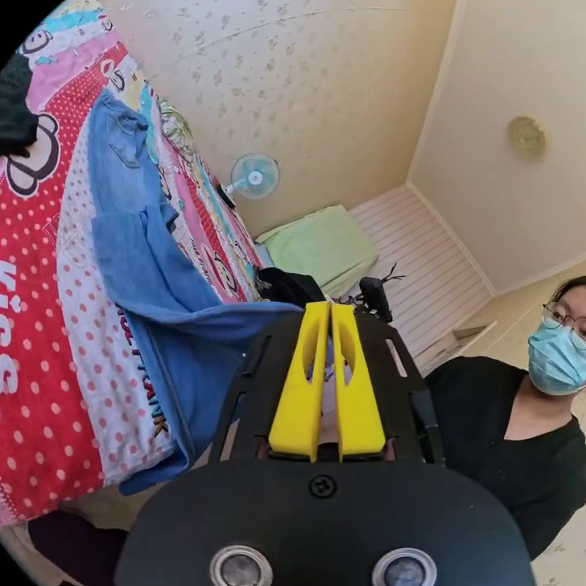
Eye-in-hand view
Query: What's the distance to the surface at (222, 142) from the camera position?
Result: 1.49 metres
Query: Range to the surface at (471, 277)?
Result: 2.32 metres
Query: Kindly provide the distance between the surface at (197, 439) and the surface at (222, 142).
Result: 1.85 metres
Query: Could you work out the distance between the surface at (302, 163) and the surface at (255, 120)?
Result: 0.67 metres
Query: Does the surface at (297, 185) appear closer to the camera than the surface at (255, 120) in this picture? Return a boolean.
Result: false
Query: Depth comparison between the surface at (243, 133) and the surface at (302, 163): which is farther?
Result: the surface at (302, 163)
Query: Depth to the surface at (197, 439), please.
Result: 0.26 metres
